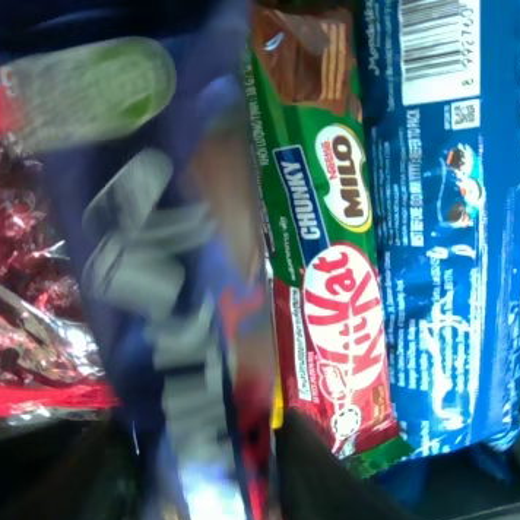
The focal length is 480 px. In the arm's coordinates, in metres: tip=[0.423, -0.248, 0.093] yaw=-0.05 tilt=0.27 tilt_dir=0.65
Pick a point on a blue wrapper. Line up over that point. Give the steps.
Blue wrapper: at (447, 48)
Going straight down, the gripper lands at: (196, 431)
Gap right in the image ≈ 0.063 m
Gap up in the image ≈ 0.076 m
Image right, in the arm's axes = (cos(yaw), sin(yaw)) = (cos(-0.05), sin(-0.05)) = (0.999, -0.050)
Image up, in the arm's axes = (-sin(yaw), cos(yaw)) = (0.050, 0.999)
Move = gap right * image right + gap up * image up = 0.063 * (0.999, -0.050) + 0.076 * (0.050, 0.999) = (0.067, 0.073) m
Target = tip + move = (0.423, -0.248) + (0.067, 0.073) = (0.490, -0.175) m
Distance to move = sqrt(0.067^2 + 0.073^2) = 0.099 m
Already lined up (within 0.02 m)? 0.099 >= 0.02, so no
